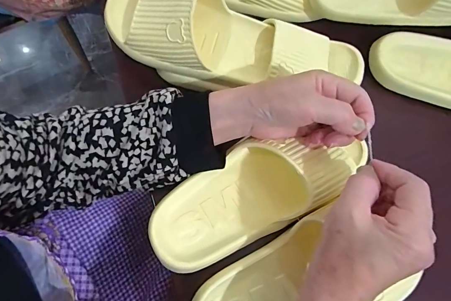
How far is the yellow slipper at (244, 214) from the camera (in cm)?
32.5
